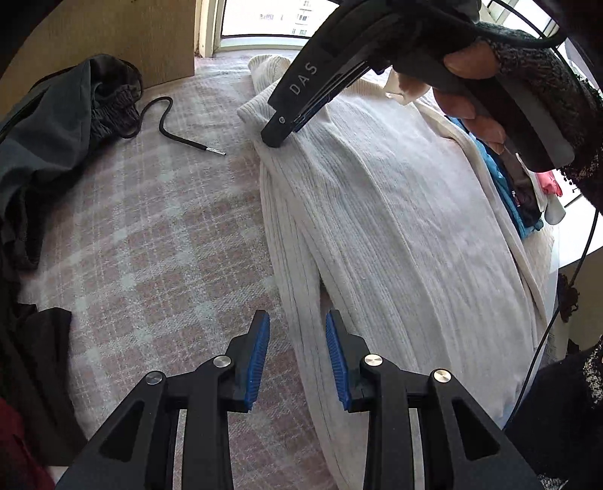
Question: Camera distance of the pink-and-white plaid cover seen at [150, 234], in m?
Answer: 0.148

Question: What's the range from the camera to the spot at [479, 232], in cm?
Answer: 23.1

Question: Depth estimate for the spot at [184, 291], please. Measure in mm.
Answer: 141

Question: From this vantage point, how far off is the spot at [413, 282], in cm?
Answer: 17.0

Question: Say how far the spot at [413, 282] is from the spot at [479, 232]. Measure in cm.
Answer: 15.9

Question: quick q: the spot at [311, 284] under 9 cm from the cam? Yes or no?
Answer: No.

